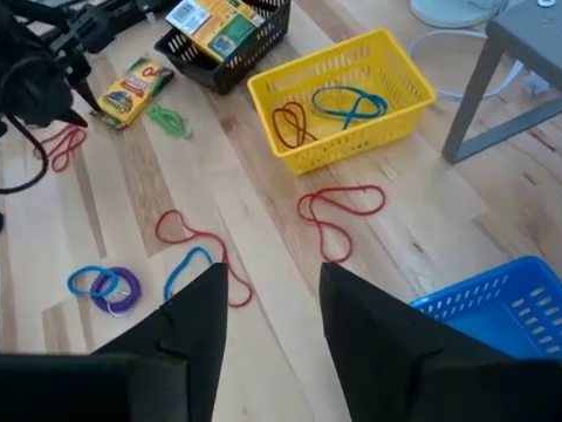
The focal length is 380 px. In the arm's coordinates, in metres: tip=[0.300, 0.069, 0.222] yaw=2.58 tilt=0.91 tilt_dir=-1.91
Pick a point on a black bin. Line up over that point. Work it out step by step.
Black bin: pixel (218, 75)
Where the gripper would land: (330, 376)
Gap right in the picture: about -0.091 m
Gap up in the picture: about 0.325 m
Picture right, in the arm's axes = (cos(yaw), sin(yaw)) = (cos(2.58), sin(2.58)) = (-0.846, 0.533)
Picture up, in the arm's axes = (-sin(yaw), cos(yaw)) = (-0.533, -0.846)
Move = gap right * picture right + gap up * picture up = -0.091 * (-0.846, 0.533) + 0.325 * (-0.533, -0.846) = (-0.096, -0.323) m
Target = tip + move = (0.300, 0.069) + (-0.096, -0.323) = (0.204, -0.254) m
Distance to move = sqrt((-0.096)^2 + (-0.323)^2) = 0.337 m
Lined up to begin with (within 0.02 m)? 0.337 >= 0.02, so no
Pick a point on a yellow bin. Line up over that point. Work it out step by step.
Yellow bin: pixel (367, 63)
Where the gripper would land: (330, 376)
Gap right in the picture: about 0.076 m
Gap up in the picture: about 0.311 m
Picture right, in the arm's axes = (cos(yaw), sin(yaw)) = (cos(2.58), sin(2.58)) = (-0.846, 0.533)
Picture up, in the arm's axes = (-sin(yaw), cos(yaw)) = (-0.533, -0.846)
Move = gap right * picture right + gap up * picture up = 0.076 * (-0.846, 0.533) + 0.311 * (-0.533, -0.846) = (-0.230, -0.223) m
Target = tip + move = (0.300, 0.069) + (-0.230, -0.223) = (0.070, -0.154) m
Distance to move = sqrt((-0.230)^2 + (-0.223)^2) = 0.320 m
Lined up to begin with (within 0.02 m)? 0.320 >= 0.02, so no
